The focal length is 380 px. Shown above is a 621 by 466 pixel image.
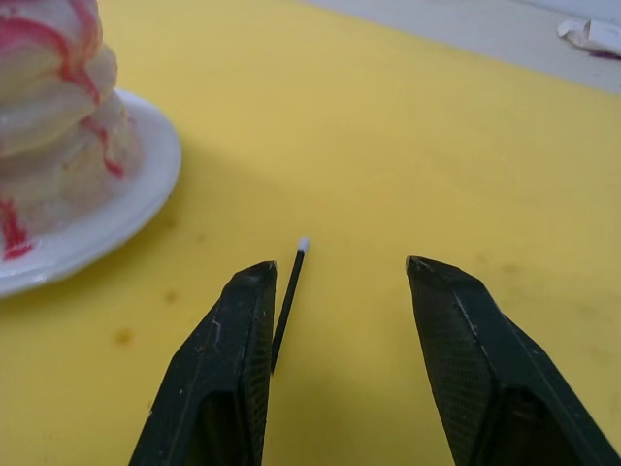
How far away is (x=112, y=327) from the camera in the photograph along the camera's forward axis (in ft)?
0.40

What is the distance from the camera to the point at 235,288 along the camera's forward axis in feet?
0.25

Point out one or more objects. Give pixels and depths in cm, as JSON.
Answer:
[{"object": "dark match", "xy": [289, 300], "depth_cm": 13.3}]

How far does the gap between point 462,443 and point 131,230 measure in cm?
12.2

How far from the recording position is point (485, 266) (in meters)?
0.16

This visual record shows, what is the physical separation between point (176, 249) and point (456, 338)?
0.11 metres

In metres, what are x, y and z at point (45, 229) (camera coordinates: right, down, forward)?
(-0.089, 0.000, 0.125)

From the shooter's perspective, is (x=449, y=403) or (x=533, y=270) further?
(x=533, y=270)

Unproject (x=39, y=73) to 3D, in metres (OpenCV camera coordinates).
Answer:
(-0.076, -0.043, 0.103)

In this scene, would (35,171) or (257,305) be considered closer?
(257,305)

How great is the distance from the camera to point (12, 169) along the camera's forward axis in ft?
0.37

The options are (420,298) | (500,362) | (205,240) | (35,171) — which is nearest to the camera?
(500,362)

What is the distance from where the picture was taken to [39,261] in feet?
0.40

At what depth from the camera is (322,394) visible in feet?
0.34

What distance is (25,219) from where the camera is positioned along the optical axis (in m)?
0.12

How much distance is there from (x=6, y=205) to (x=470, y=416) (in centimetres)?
13.7

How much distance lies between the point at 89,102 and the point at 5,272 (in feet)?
0.20

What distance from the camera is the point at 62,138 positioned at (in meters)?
0.12
